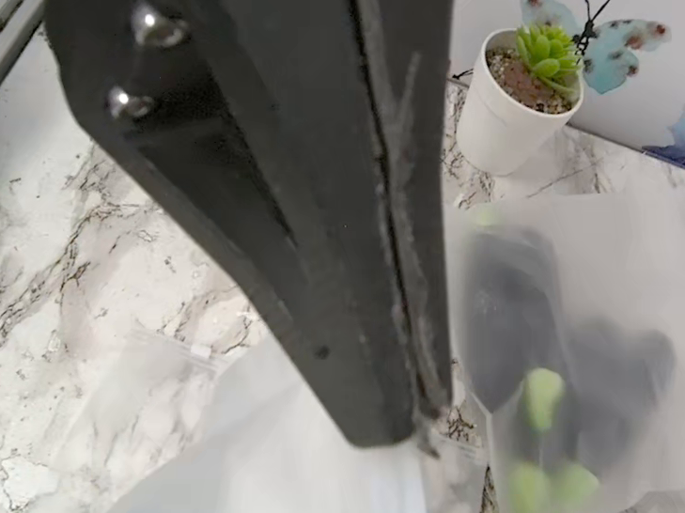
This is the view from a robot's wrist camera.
[request] how wide would u say the small potted succulent at x=523, y=99 is
(Unit: millimeters)
[reply] About 90 millimeters across.
[request] What depth does the camera see the small potted succulent at x=523, y=99 at? (Unit: millimeters)
[reply] Roughly 500 millimeters from the viewpoint.
